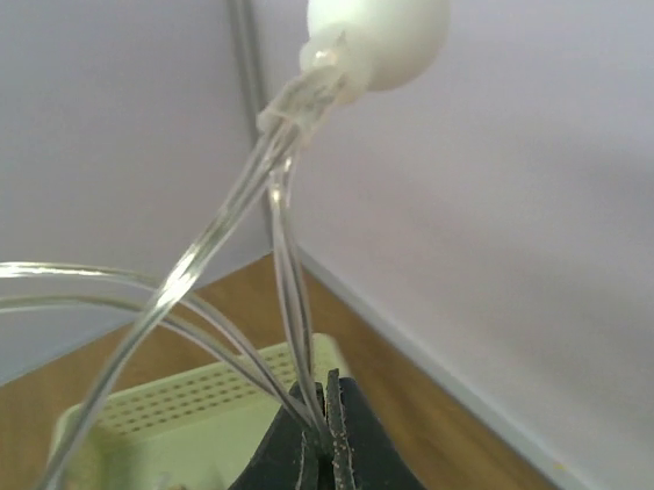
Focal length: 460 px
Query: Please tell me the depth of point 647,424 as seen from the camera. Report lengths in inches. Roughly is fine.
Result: That's 15 inches.
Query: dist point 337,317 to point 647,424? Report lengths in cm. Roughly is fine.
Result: They're about 38 centimeters apart.
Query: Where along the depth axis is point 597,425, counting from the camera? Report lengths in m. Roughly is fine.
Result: I'd estimate 0.42 meters.
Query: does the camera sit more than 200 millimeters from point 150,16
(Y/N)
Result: Y
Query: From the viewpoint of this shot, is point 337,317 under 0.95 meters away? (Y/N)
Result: Y
